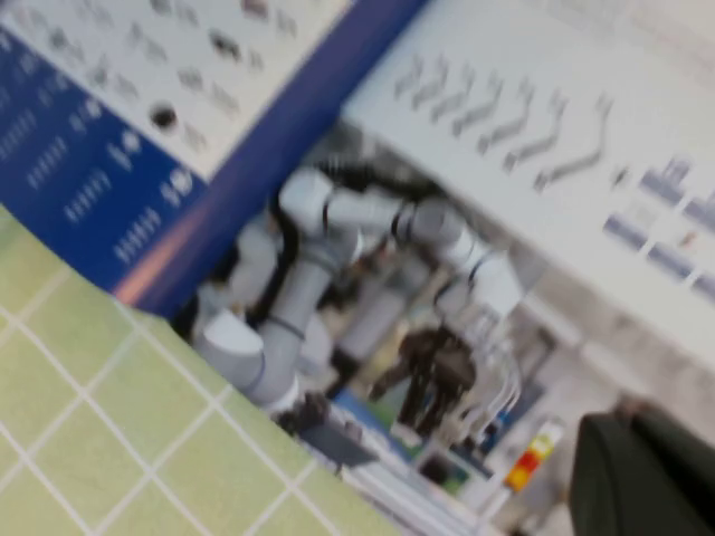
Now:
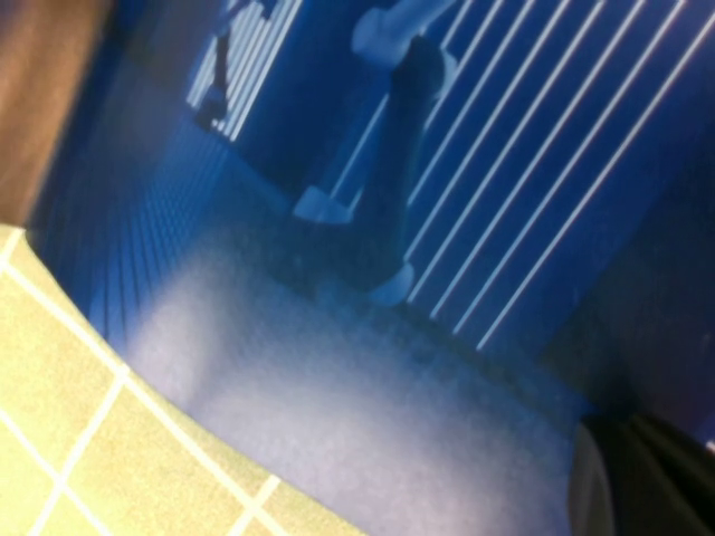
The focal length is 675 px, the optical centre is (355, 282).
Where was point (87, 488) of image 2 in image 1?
[172, 478]
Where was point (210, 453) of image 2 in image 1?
[267, 456]
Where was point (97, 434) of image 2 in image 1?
[187, 442]
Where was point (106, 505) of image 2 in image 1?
[184, 490]
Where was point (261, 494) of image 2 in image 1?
[297, 481]
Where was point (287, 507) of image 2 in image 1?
[313, 490]
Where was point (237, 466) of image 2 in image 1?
[284, 464]
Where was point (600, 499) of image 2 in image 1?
on the gripper
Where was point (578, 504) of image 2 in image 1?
on the gripper
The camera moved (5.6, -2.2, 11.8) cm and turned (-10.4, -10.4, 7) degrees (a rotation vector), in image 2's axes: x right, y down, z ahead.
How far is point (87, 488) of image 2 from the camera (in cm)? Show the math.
Same point in image 1: (172, 478)
Lens distortion: small
Without the rotation = (172, 478) rotated by (10.4, 10.4, -7) degrees = (319, 359)
Shift in x = 319 - 87 = 232 px
Pixels from centre = 319 - 355 = -36 px
Depth = (focal length * move right - pixels from centre * move ahead) / shift = (675 * 5.6 - (-36) * 11.8) / 232 = (3780 - (-424.8)) / 232 = 4204.8 / 232 = 18.1 cm
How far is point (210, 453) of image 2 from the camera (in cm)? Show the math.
Same point in image 1: (267, 456)
Lens distortion: small
Without the rotation = (267, 456) rotated by (10.4, 10.4, -7) degrees = (405, 331)
Shift in x = 405 - 210 = 195 px
Pixels from centre = 405 - 355 = 50 px
Depth = (focal length * move right - pixels from centre * move ahead) / shift = (675 * 5.6 - 50 * 11.8) / 195 = (3780 - 590) / 195 = 3190 / 195 = 16.4 cm
